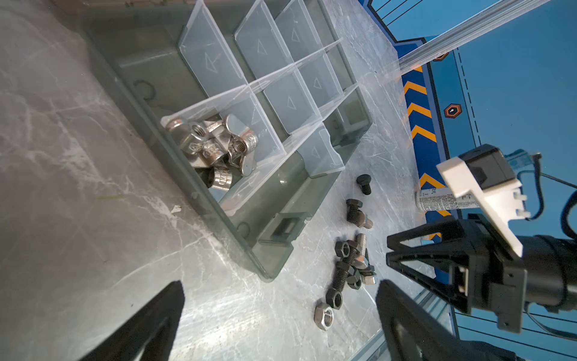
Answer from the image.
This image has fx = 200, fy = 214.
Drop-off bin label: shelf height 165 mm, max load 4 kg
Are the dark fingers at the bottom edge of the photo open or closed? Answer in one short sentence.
The fingers are open, with a wide gap between them.
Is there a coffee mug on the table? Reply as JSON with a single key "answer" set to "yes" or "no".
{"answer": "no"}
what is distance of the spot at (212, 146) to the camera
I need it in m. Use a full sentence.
The z-distance from the camera to the spot at (212, 146) is 0.169 m.
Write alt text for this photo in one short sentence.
A robot workspace with a divided plastic organizer and loose metal hardware on a shiny table.
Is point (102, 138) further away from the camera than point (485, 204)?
No.
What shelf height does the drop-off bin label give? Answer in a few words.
165 mm
